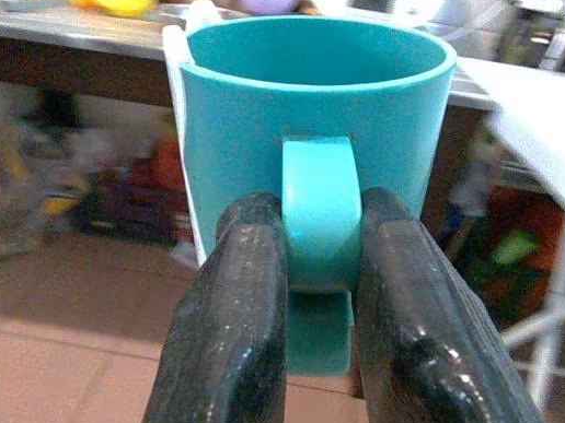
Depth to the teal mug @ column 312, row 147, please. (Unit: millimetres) About 89 millimetres.
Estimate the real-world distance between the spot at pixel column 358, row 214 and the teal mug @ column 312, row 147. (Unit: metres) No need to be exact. approx 0.02 metres
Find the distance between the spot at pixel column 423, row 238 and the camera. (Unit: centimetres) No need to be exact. Estimated at 7 centimetres.
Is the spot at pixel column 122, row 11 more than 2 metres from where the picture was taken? no
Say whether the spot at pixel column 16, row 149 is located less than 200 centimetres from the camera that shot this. yes
